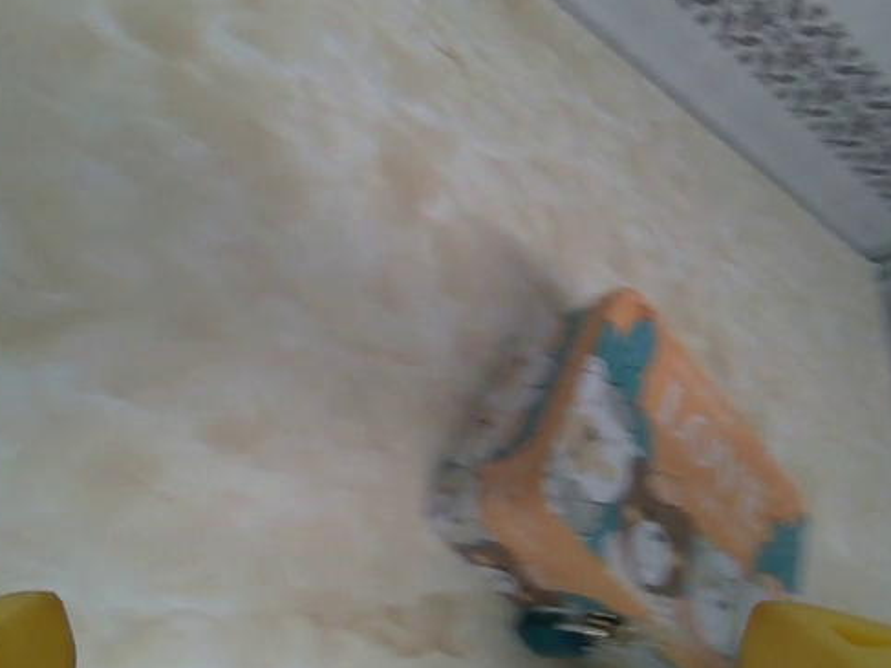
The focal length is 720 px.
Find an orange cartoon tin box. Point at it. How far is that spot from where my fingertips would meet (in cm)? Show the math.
Where the fingertips would meet: at (405, 634), depth ≈ 9.4 cm
Orange cartoon tin box: at (617, 498), depth ≈ 28.4 cm
Forward = object depth − fingertip depth = 28.4 − 9.4 = 19.0 cm
Right of the fingertips ≈ 8.5 cm
Down from the fingertips ≈ 1.6 cm
Total distance = √(forward² + right² + down²) = √(19.0² + 8.5² + 1.6²) = 20.9 cm
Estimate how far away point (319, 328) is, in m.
0.309
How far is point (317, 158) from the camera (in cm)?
33.3
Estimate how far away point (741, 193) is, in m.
0.613
